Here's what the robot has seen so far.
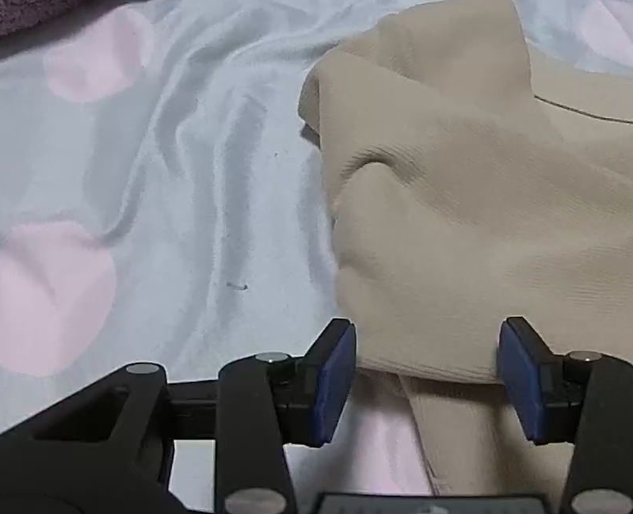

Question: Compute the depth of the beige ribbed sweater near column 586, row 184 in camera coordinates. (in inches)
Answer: 8.0 inches

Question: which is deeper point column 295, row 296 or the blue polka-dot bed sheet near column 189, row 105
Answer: the blue polka-dot bed sheet near column 189, row 105

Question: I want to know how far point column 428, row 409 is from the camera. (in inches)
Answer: 7.1 inches

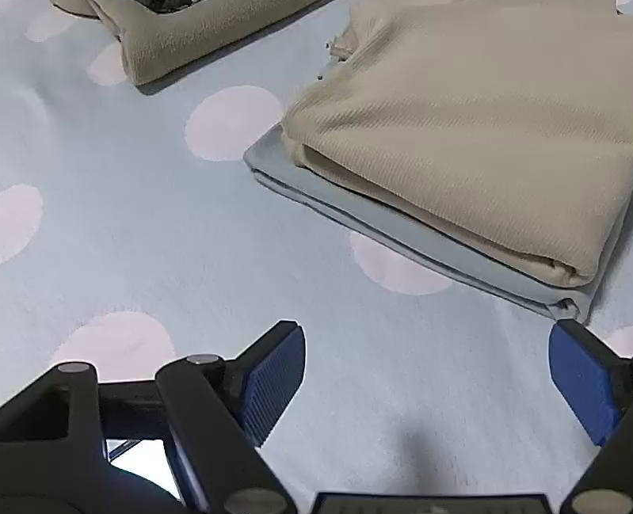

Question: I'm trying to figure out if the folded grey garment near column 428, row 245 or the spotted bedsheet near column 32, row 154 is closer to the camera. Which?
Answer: the folded grey garment

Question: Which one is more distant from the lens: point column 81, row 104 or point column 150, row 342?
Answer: point column 81, row 104

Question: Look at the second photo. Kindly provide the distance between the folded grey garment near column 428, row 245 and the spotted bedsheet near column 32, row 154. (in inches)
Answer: 12.1 inches

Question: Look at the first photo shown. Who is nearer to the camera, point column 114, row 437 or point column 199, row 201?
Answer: point column 114, row 437

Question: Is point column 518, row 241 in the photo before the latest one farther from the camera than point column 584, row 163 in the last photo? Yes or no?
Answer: no

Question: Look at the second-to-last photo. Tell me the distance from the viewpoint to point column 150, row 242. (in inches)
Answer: 9.6 inches

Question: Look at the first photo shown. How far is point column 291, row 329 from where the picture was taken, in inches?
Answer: 8.8 inches

